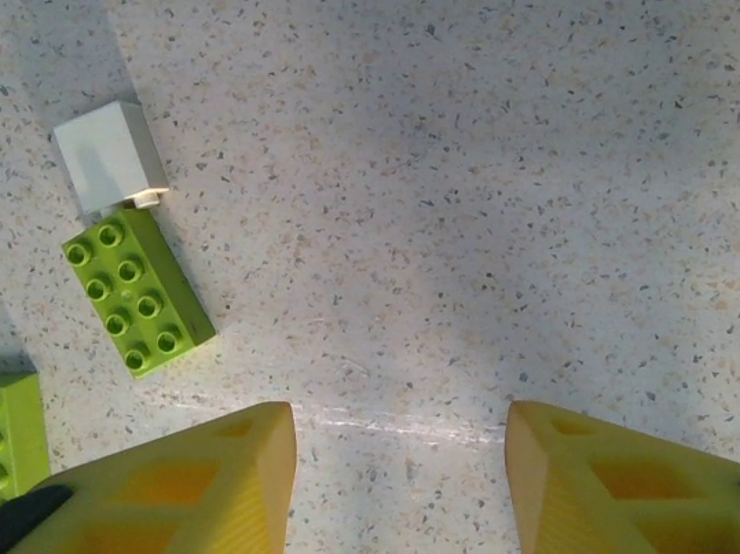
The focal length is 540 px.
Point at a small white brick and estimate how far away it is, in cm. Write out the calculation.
Position in the image: (110, 153)
Opposite edges: (93, 111), (127, 199)
Size in the image = sqrt((127 - 93)^2 + (199 - 111)^2) = 94 px
Physical size ≈ 3.8 cm
Depth = focal length * physical size / size in the image = 540 * 3.8 / 94 = 21.8 cm
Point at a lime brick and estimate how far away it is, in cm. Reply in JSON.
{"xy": [138, 293], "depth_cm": 21.5}
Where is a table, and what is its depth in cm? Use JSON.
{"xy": [541, 101], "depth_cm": 21.0}
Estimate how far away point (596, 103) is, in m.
0.207
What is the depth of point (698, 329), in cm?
20.9
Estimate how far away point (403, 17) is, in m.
0.214
